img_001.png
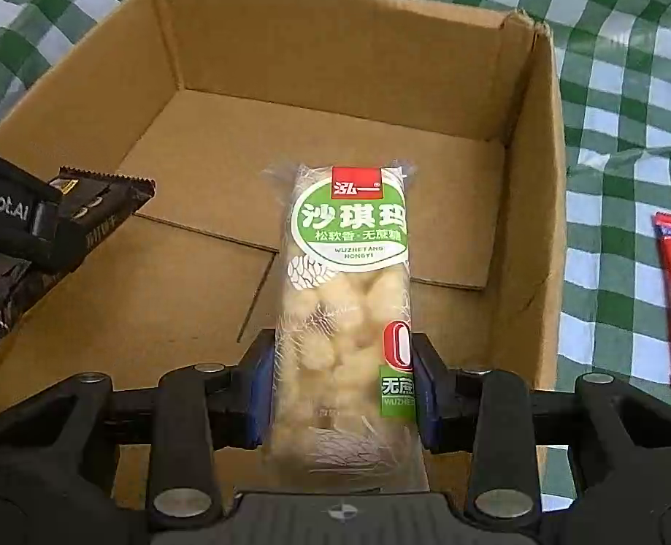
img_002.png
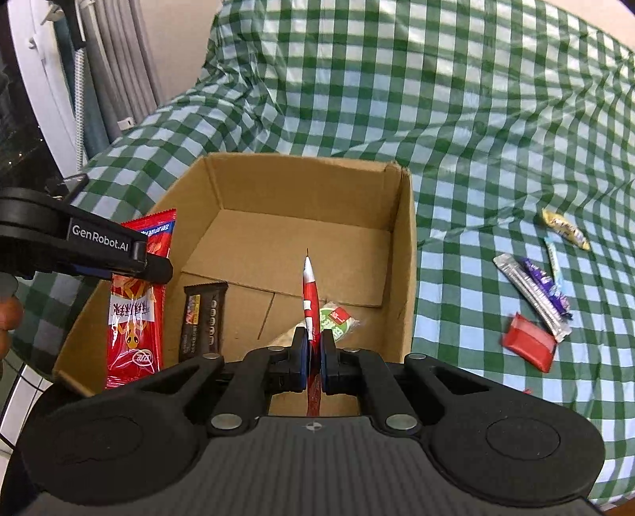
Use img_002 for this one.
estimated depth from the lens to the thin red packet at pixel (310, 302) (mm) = 139
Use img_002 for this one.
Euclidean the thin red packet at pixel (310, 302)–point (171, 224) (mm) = 136
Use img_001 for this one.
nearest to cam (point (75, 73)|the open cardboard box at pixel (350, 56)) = point (75, 73)
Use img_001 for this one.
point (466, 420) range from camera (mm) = 93
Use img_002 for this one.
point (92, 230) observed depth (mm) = 118
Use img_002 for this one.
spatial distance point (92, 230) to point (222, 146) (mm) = 413
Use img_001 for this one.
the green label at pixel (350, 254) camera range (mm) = 151
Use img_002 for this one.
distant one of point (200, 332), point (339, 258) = point (339, 258)
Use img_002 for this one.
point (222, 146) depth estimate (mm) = 480
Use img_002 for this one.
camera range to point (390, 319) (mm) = 277
